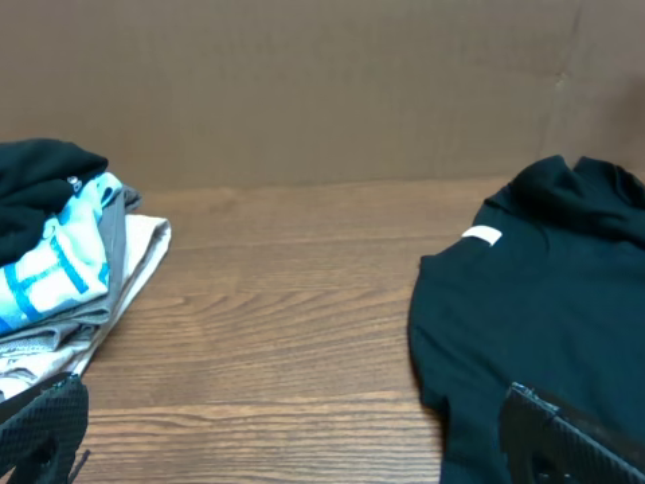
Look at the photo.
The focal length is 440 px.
Q1. Is it pixel (x=450, y=285) or pixel (x=79, y=366) that's closer to the camera? Answer in a sentence.
A1. That's pixel (x=79, y=366).

Q2. Give the depth of pixel (x=303, y=332) relative to the camera. Report lengths in cm. Roughly is fine. Answer in a sentence.
A2. Its depth is about 35 centimeters.

Q3. Give the depth of pixel (x=614, y=293) relative to the camera. Report lengths in cm. Roughly is fine. Tell me briefly.
A3. 39 centimeters, roughly.

Q4. In this picture, how far from the camera is pixel (x=644, y=198)? Report lengths in cm. Roughly is fine. Answer in a sentence.
A4. I'd say 50 centimeters.

